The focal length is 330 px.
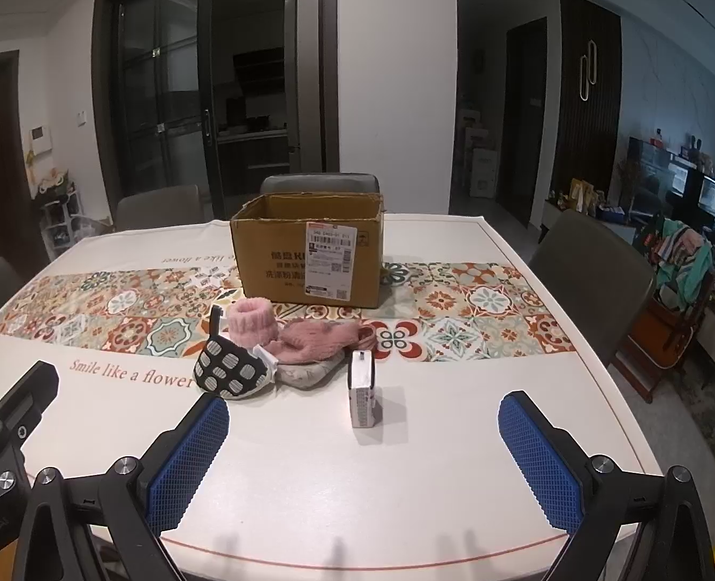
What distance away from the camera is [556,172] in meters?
2.244

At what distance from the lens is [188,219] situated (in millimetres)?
953

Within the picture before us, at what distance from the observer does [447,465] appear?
295 mm

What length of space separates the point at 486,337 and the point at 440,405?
0.507 ft

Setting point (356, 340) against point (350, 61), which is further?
point (350, 61)

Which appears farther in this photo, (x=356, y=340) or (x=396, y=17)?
(x=396, y=17)

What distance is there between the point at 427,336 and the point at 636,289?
37.7cm

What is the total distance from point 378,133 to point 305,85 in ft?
1.660

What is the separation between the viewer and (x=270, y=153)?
131.11 inches

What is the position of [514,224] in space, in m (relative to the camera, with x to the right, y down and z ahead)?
(1.525, -0.655, 2.926)

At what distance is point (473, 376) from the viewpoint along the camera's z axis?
1.313 ft

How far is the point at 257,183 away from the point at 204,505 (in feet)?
12.065

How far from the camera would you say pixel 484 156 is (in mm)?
3338

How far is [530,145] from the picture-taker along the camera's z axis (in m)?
2.621

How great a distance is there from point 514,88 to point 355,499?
380.4 cm

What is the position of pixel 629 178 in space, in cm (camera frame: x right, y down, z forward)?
(225.5, -95.0, 193.0)

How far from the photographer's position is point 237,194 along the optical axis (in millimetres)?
3551

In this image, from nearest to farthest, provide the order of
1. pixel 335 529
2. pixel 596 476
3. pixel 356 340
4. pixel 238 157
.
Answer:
pixel 596 476 → pixel 335 529 → pixel 356 340 → pixel 238 157

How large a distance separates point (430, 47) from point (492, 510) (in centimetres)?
174.3

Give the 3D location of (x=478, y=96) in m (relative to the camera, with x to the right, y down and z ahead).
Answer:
(1.439, -2.344, 3.291)

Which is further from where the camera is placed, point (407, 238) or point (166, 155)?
point (166, 155)

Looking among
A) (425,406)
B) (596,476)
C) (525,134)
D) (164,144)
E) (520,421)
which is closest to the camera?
(596,476)

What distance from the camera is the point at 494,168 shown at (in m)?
3.395
